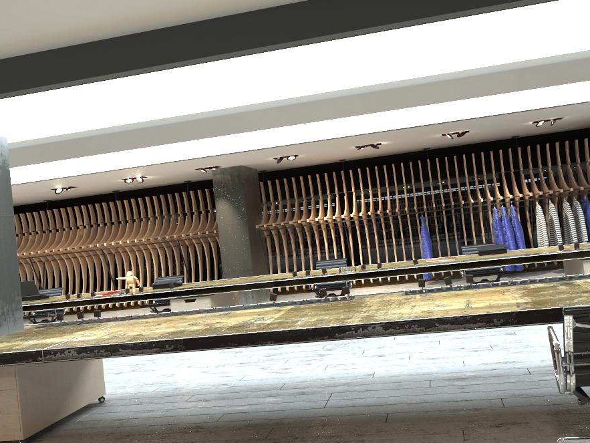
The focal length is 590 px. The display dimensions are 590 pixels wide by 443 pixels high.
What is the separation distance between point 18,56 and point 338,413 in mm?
3387

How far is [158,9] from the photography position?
3.53 m

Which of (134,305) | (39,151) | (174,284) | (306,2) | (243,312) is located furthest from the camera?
(134,305)

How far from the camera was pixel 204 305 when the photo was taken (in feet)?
26.0

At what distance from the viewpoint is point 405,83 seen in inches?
243

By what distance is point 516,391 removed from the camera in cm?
437

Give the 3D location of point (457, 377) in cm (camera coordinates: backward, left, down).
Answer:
(-492, -135, 129)

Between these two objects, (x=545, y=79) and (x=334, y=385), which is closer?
(x=334, y=385)

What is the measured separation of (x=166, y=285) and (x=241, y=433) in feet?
15.1

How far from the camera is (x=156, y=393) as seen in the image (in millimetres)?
5652

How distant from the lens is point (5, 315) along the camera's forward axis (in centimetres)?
533

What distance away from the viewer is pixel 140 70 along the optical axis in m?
3.92

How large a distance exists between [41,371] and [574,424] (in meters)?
3.86

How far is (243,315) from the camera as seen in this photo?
473cm

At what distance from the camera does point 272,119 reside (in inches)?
262

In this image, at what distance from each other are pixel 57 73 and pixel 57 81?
0.05 m

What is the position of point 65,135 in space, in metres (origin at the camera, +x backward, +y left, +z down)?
(-6.98, 2.69, -1.00)

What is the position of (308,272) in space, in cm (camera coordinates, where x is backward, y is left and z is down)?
(-757, -17, 64)

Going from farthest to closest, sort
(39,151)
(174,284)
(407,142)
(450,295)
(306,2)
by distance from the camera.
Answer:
(407,142), (174,284), (39,151), (450,295), (306,2)

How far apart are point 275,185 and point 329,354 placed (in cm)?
1354

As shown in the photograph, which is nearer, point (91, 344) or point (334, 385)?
point (91, 344)

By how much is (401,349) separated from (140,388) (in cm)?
266

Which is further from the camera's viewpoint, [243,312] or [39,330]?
[39,330]
